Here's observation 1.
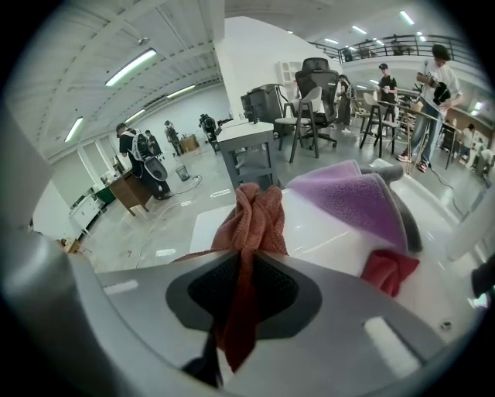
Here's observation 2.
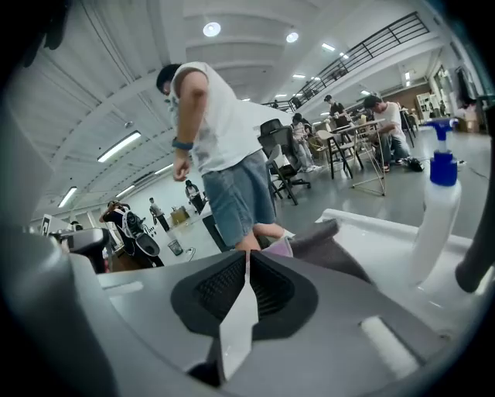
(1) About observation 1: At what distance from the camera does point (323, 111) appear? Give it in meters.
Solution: 1.11
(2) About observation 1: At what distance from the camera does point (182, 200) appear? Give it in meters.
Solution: 1.71
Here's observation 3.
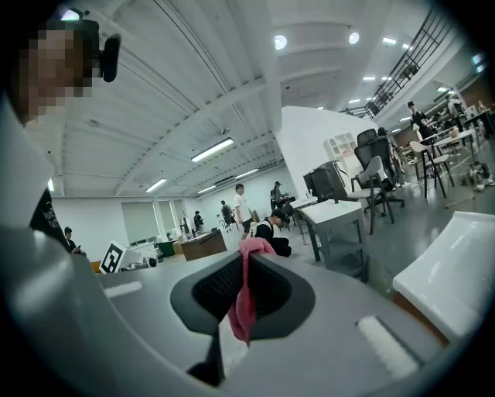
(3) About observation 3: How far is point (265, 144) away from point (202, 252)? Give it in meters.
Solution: 3.45
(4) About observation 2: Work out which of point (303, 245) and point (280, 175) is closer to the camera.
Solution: point (303, 245)
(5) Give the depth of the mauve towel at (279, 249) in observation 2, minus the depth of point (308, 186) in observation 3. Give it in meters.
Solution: -2.49
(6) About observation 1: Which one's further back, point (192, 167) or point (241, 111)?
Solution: point (192, 167)
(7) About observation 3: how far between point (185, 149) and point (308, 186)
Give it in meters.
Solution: 3.17
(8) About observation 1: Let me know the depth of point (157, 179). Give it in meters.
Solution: 1.63
